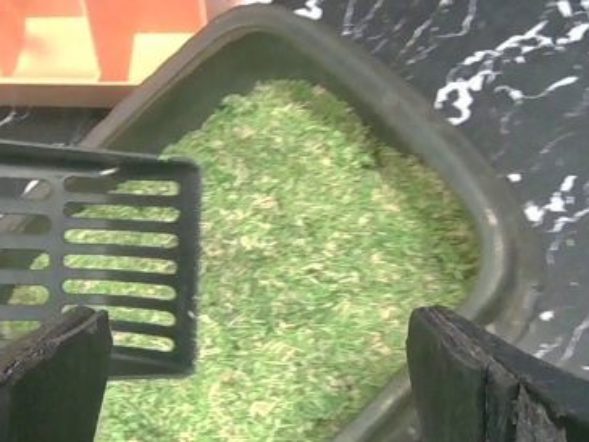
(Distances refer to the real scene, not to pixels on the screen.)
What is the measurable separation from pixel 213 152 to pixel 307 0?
139mm

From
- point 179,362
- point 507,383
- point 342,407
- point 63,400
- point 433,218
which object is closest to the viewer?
point 507,383

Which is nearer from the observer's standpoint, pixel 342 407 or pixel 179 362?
pixel 179 362

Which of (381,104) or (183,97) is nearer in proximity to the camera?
(381,104)

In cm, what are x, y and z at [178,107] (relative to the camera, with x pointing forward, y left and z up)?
(40.7, 7.5, 7.3)

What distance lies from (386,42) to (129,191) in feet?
0.83

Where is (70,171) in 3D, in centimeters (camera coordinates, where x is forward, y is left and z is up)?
(27.4, 9.8, 2.1)

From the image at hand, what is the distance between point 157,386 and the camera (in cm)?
40.3

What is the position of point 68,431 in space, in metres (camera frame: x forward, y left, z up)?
(0.124, 0.045, -0.042)

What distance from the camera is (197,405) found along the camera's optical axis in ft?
1.32

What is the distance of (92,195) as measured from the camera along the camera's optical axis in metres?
0.27

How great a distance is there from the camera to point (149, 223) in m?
0.27

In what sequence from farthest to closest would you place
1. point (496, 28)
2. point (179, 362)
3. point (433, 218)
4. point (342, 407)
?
point (496, 28)
point (433, 218)
point (342, 407)
point (179, 362)

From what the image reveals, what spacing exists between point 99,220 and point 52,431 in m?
0.16

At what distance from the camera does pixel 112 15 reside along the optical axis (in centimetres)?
44.1

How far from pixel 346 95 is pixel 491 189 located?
0.15m

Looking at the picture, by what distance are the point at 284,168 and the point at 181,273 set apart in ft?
0.54

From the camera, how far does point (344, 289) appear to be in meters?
0.39

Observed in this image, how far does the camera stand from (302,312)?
1.303 ft

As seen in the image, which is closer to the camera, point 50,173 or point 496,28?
point 50,173

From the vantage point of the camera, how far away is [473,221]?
303mm

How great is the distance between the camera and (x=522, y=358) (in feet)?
0.34

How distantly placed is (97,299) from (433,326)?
185mm
